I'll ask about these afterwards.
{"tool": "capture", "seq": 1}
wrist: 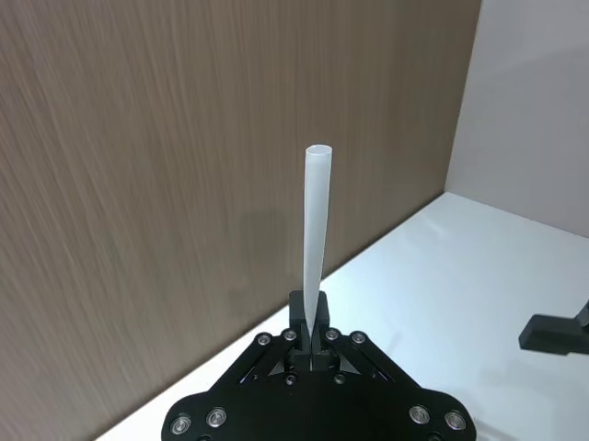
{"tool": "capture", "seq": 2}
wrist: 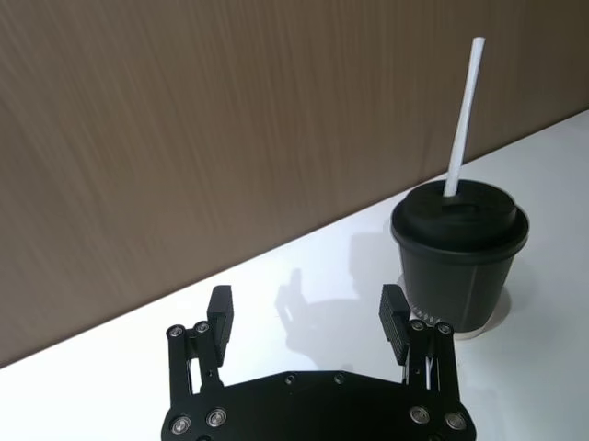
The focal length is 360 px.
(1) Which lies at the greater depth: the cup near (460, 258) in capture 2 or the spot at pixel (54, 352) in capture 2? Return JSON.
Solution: {"result": "spot at pixel (54, 352) in capture 2"}
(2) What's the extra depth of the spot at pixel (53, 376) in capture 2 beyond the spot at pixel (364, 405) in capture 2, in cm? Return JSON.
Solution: {"result_cm": 16.1}
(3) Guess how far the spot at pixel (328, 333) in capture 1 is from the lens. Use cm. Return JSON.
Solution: {"result_cm": 14.9}
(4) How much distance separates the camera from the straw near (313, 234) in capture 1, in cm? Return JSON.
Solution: {"result_cm": 14.2}
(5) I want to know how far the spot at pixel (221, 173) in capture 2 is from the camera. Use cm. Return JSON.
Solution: {"result_cm": 34.0}
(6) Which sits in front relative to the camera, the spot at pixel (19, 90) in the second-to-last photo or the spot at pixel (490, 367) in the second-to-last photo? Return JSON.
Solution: {"result": "spot at pixel (19, 90) in the second-to-last photo"}
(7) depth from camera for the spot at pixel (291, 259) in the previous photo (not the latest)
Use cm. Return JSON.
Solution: {"result_cm": 40.4}
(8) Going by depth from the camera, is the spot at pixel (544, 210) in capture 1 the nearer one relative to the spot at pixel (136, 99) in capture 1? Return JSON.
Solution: {"result": false}
